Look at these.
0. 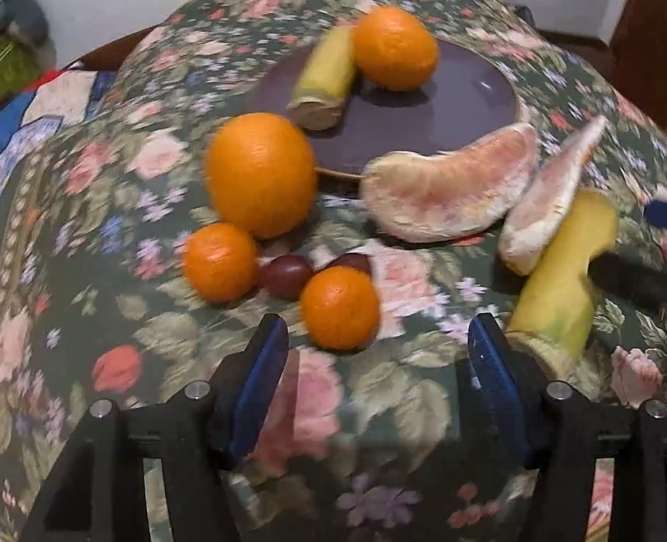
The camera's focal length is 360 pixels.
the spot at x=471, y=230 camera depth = 7 inches
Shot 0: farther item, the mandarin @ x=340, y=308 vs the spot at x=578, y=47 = the spot at x=578, y=47
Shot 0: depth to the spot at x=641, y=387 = 5 inches
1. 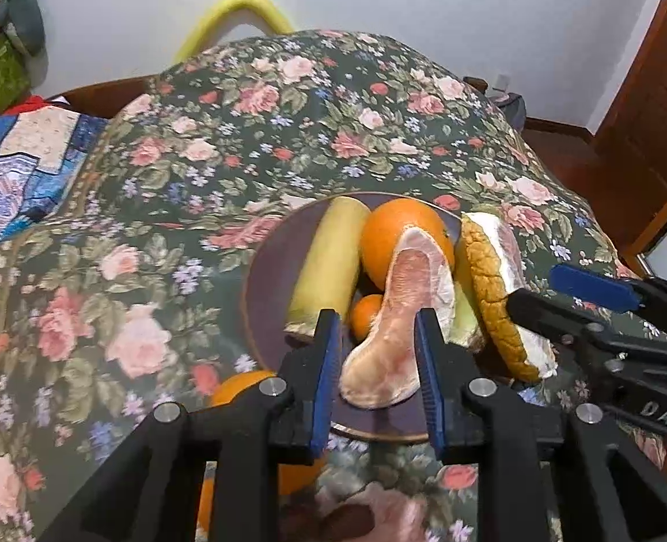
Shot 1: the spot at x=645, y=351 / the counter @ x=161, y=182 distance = 17 inches
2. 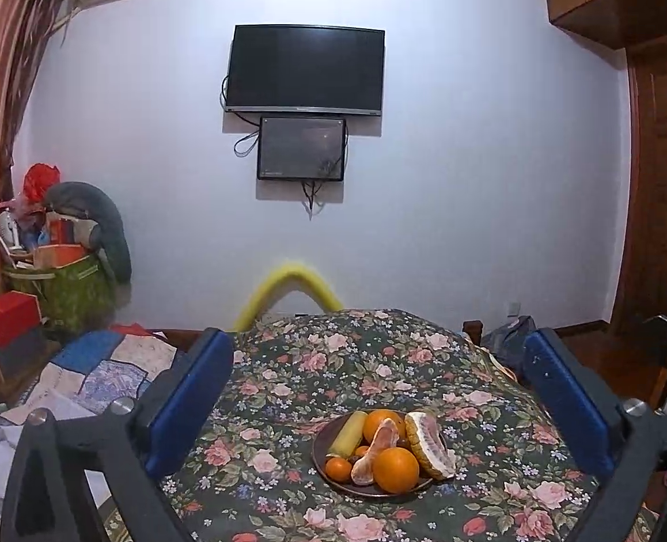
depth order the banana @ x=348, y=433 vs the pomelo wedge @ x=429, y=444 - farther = the banana
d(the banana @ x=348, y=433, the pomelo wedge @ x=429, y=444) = 5 inches
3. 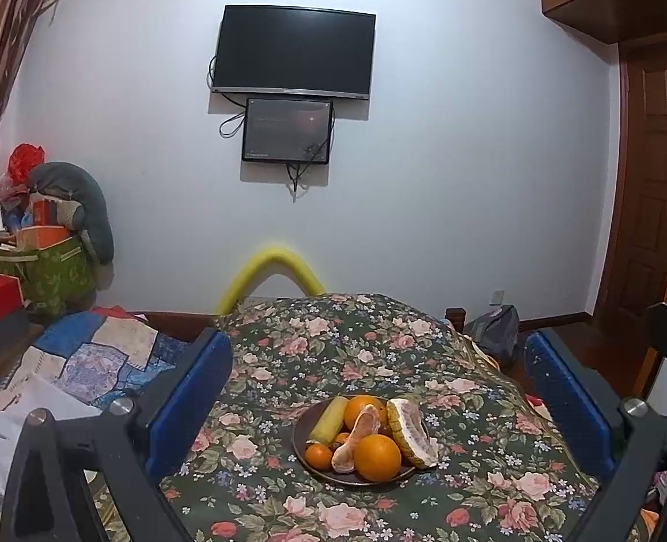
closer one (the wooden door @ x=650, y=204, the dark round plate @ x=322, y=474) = the dark round plate
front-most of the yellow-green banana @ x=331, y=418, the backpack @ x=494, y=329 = the yellow-green banana
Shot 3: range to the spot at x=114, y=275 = 64 inches
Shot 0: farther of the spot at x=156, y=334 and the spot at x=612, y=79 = the spot at x=612, y=79
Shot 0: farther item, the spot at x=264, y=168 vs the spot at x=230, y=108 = the spot at x=230, y=108
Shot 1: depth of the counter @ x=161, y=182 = 14 inches
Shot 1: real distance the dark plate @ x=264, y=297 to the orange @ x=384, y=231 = 3 inches
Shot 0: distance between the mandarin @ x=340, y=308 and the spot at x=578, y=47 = 95 inches
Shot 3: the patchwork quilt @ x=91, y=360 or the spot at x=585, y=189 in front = the patchwork quilt @ x=91, y=360
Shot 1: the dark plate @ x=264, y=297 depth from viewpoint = 9 inches
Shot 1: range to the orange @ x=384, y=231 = 8 inches
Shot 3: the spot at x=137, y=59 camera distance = 52 inches
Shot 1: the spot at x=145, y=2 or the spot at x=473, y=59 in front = the spot at x=145, y=2
